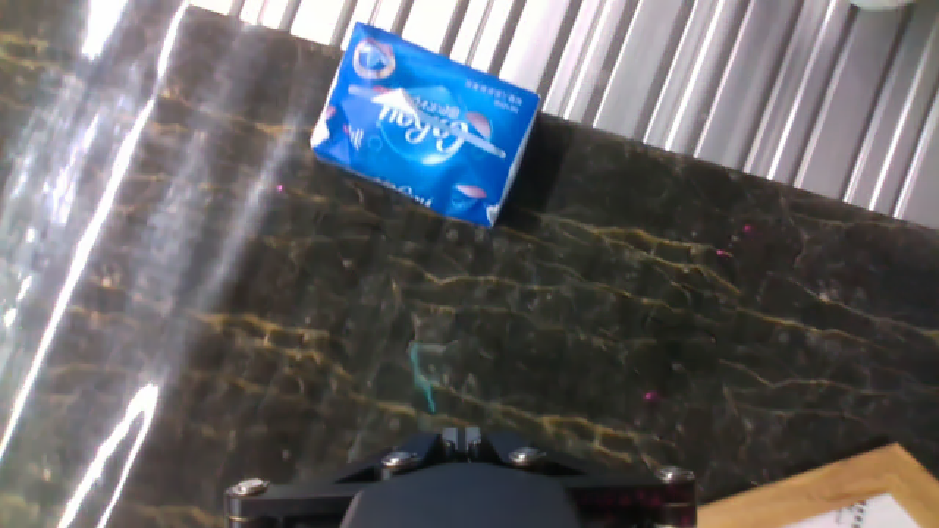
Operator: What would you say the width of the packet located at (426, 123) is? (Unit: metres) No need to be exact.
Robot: approximately 0.10 metres
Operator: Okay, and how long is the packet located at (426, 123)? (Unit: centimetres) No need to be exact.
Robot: approximately 14 centimetres
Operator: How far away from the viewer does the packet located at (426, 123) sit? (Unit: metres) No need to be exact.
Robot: approximately 0.44 metres
